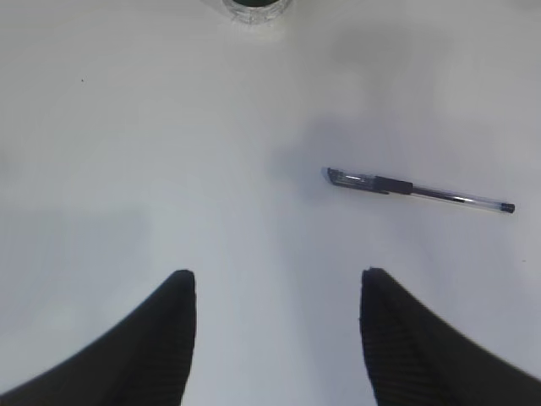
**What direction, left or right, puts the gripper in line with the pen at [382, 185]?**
Right.

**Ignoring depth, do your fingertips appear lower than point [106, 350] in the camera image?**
No.

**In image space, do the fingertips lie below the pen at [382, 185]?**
Yes.

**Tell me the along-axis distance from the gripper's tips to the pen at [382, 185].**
20.7 centimeters.

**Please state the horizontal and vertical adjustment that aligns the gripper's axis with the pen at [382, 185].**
Right: 8.5 centimeters, down: 4.3 centimeters.

